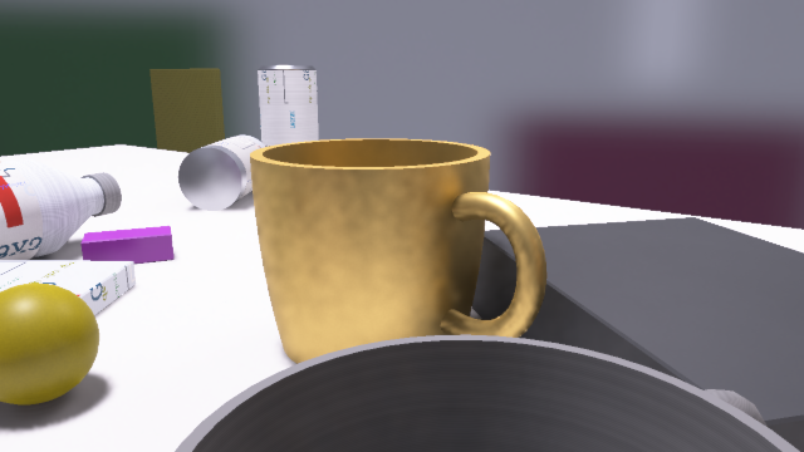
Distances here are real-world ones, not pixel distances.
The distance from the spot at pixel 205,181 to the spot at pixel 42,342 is 32.8 cm.
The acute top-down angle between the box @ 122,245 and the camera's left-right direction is 22 degrees.
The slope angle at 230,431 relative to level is 84 degrees.
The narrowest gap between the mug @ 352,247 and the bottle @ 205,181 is 23.6 cm.
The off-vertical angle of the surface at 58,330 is 26 degrees.
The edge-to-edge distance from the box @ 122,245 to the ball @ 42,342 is 13.9 cm.
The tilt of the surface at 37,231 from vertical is 15 degrees.
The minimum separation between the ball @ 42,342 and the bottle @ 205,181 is 28.7 cm.
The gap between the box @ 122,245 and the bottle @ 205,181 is 11.8 cm.
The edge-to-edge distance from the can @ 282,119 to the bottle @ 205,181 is 3.6 cm.
